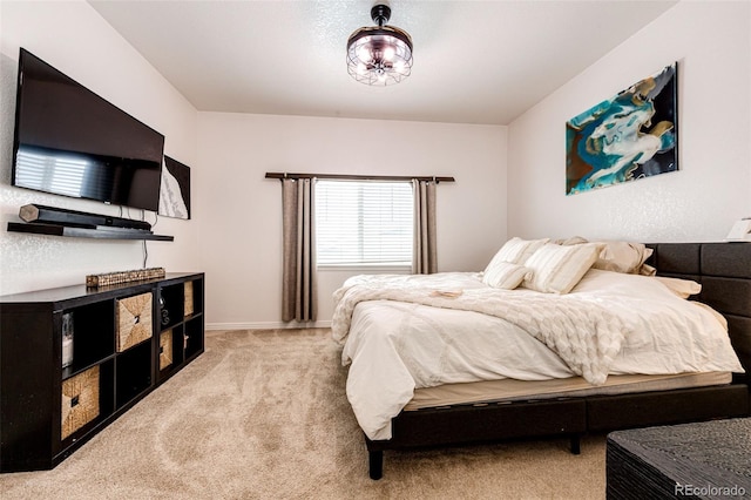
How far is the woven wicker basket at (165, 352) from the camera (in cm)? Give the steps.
Edge pixels: (166, 330), (166, 368)
Actual size ≈ 29.3 cm
Apparent size = 368 - 330 = 38 px
Focal length ≈ 350 px
Distance from the camera = focal length · actual size / apparent size = 350 · 29.3 / 38 = 269.9 cm
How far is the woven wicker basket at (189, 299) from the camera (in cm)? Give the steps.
Edge pixels: (188, 281), (189, 315)
Actual size ≈ 30.3 cm
Apparent size = √((189 - 188)² + (315 - 281)²) = 34 px
Distance from the camera = focal length · actual size / apparent size = 350 · 30.3 / 34 = 311.9 cm
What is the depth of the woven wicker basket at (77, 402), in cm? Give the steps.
Edge pixels: (98, 365), (62, 440)
Actual size ≈ 43.1 cm
Apparent size = √((98 - 62)² + (440 - 365)²) = 83 px
Distance from the camera = focal length · actual size / apparent size = 350 · 43.1 / 83 = 181.7 cm
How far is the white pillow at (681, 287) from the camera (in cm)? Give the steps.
Edge pixels: (655, 279), (701, 285)
Actual size ≈ 26.9 cm
Apparent size = √((701 - 655)² + (285 - 279)²) = 46 px
Distance from the camera = focal length · actual size / apparent size = 350 · 26.9 / 46 = 204.7 cm
